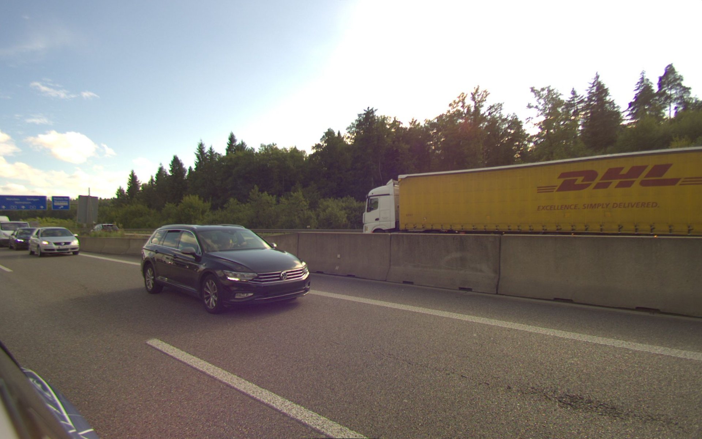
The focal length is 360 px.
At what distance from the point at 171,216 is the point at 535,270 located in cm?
7640

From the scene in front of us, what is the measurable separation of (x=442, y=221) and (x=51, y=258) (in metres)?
20.2

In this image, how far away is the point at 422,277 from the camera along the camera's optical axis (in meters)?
8.46

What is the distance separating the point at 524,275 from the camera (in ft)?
23.3

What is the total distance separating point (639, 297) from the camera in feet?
19.3

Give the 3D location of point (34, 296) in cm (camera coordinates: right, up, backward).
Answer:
(-684, -166, -801)

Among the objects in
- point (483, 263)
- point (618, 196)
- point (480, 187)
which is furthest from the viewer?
point (480, 187)

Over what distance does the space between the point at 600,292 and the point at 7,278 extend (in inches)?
597

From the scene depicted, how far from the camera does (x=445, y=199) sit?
1945 cm

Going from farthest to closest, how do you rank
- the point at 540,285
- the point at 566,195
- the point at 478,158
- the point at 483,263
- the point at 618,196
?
1. the point at 478,158
2. the point at 566,195
3. the point at 618,196
4. the point at 483,263
5. the point at 540,285

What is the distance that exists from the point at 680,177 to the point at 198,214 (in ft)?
200

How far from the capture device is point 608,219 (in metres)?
14.9

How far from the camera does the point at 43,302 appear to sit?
7.28m

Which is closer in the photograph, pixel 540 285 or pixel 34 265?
pixel 540 285

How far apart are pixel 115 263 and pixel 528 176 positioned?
18483 millimetres

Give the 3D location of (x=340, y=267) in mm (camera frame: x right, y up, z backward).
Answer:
(-141, -1343, -10169)

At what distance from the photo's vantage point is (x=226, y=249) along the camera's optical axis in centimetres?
800

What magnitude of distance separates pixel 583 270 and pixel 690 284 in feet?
4.55

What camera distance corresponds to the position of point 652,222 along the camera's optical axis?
45.9ft

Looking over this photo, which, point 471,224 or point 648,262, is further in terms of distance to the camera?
point 471,224

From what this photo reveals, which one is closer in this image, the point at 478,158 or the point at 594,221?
the point at 594,221

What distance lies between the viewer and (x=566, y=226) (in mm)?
15811

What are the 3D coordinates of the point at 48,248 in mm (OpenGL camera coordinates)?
(-14736, -1439, -18069)
